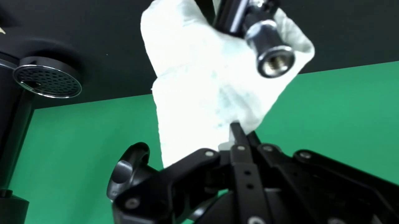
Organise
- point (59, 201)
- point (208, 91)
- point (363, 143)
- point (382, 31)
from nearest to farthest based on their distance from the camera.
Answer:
point (208, 91), point (382, 31), point (363, 143), point (59, 201)

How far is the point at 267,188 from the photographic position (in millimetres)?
110

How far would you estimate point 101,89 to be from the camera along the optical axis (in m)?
0.44

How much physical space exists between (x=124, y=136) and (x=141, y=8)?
0.40 m

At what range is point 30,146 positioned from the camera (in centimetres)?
65.3

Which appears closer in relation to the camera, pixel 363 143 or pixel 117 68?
pixel 117 68

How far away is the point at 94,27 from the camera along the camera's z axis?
0.30 m

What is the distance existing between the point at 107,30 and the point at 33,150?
527mm

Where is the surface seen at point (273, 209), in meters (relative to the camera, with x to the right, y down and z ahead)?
(0.027, 0.036, 0.085)

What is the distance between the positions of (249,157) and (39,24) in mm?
323

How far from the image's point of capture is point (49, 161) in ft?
2.07

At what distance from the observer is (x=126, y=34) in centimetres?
32.0

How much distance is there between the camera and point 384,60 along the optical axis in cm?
42.1

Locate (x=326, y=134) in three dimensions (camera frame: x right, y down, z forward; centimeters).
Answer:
(27.8, 4.6, 50.5)

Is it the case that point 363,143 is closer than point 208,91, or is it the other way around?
point 208,91

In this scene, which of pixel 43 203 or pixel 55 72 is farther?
pixel 43 203

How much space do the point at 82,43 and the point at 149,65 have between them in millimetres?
102

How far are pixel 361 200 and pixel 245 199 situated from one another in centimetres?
5.7

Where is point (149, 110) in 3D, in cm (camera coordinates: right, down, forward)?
(-13.5, -0.8, 59.6)

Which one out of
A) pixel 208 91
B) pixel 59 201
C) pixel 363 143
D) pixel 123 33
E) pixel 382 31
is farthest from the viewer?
pixel 59 201

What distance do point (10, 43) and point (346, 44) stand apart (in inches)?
19.91

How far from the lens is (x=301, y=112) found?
536mm

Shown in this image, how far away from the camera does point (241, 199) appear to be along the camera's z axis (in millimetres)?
80
